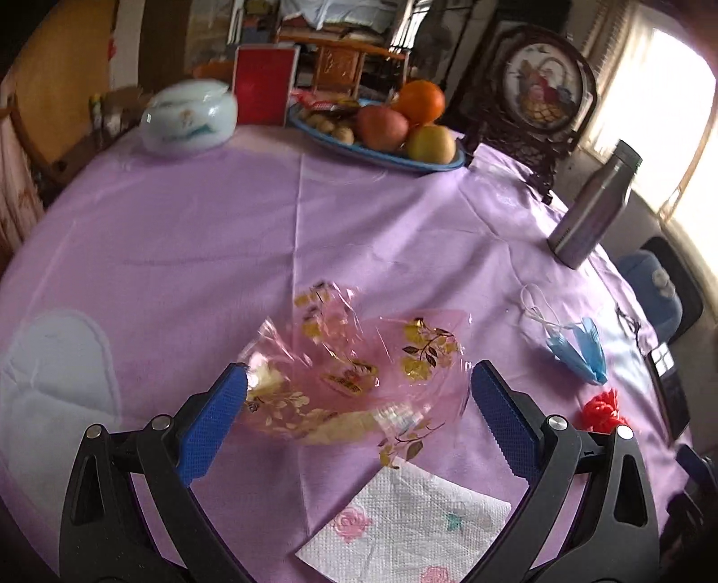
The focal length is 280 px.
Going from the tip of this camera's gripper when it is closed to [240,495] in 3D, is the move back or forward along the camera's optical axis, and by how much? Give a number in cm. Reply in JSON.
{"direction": "back", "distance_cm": 3.7}

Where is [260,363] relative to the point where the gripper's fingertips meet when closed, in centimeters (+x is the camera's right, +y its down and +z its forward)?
(-5.1, 0.4, 0.1)

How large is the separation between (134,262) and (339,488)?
0.205 meters

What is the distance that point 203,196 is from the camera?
22.3cm

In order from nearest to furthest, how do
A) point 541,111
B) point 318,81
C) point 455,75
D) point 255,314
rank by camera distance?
point 255,314, point 541,111, point 318,81, point 455,75

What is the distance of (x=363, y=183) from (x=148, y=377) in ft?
0.902

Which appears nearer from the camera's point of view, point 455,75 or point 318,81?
point 318,81

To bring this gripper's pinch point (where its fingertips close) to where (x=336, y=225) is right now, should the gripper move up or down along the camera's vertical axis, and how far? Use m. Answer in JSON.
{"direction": "up", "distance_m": 0.089}

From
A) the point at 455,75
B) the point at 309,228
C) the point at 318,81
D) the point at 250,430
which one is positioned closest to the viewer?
the point at 250,430

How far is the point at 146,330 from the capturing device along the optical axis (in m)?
0.132

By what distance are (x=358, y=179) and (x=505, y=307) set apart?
20.9 centimetres

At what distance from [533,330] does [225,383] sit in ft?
0.789

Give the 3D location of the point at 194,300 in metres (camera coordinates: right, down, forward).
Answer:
(-0.106, 0.008, 0.155)

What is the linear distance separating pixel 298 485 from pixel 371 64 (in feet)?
14.351

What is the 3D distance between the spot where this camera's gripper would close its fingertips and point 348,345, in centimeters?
1.5

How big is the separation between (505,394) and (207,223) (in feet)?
0.763

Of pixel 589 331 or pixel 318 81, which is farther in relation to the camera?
pixel 318 81

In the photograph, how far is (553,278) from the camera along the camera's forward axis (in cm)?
27.8

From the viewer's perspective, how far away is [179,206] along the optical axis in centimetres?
20.7

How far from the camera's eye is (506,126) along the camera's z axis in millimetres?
405

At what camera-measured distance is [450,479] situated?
11.9 cm

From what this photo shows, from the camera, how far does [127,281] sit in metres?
0.147

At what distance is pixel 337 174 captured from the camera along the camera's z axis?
0.981 feet

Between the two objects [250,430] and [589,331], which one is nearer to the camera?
[250,430]

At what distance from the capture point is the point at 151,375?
117 mm

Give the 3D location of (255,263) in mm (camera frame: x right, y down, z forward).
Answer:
(-74, -17, 187)

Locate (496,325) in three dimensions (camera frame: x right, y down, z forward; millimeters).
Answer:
(112, 31, 205)
